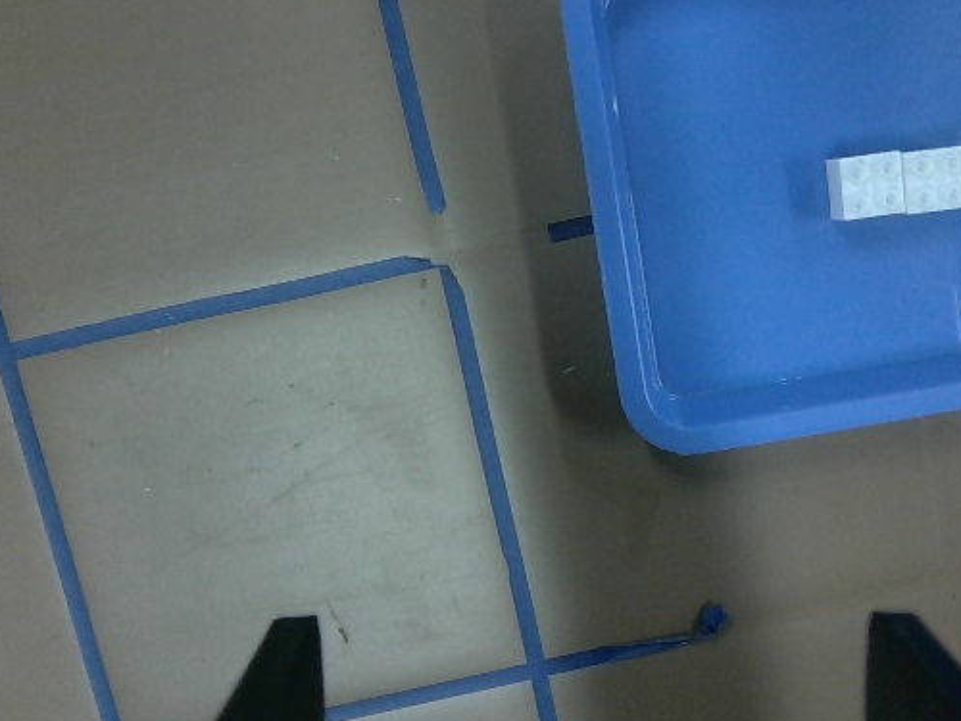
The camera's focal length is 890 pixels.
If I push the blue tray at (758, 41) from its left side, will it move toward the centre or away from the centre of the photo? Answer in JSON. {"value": "away from the centre"}
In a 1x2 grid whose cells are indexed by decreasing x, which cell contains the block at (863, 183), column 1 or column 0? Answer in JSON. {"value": "column 0"}
